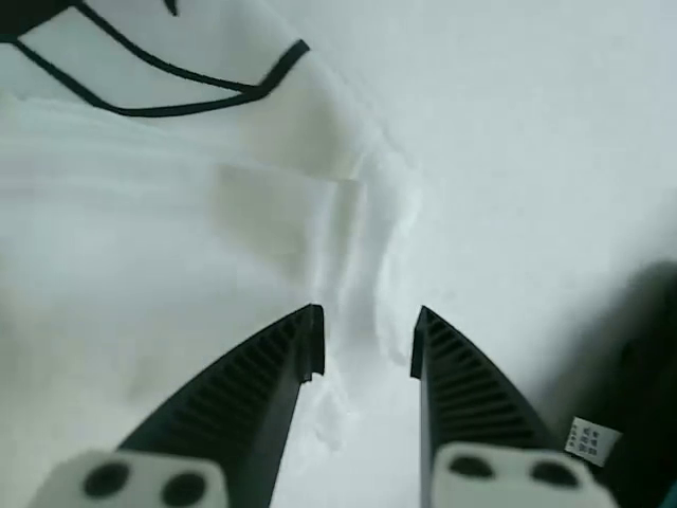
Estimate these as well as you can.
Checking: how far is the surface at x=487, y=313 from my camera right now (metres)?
Estimated at 0.177 metres.
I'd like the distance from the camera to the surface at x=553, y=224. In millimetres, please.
It's about 174 millimetres away.
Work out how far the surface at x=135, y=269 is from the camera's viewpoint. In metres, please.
The depth is 0.156 metres.
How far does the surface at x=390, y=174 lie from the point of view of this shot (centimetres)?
Depth: 16.3 centimetres.
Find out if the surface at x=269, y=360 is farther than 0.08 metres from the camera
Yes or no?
yes
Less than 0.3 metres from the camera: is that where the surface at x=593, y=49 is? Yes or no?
yes
